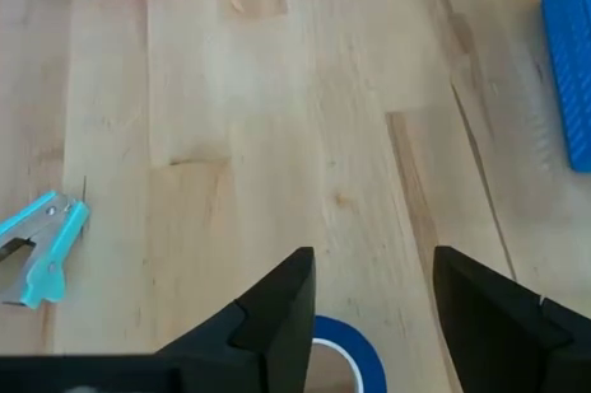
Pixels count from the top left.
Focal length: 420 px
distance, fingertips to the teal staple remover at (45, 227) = 17.4 cm.
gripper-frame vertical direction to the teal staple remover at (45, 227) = Down.
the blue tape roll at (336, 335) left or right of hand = Left.
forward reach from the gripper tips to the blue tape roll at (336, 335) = 4.6 cm.
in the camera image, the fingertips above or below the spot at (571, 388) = Above.
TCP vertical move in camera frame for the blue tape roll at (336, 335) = Down.
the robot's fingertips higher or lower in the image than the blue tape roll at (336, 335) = Higher.
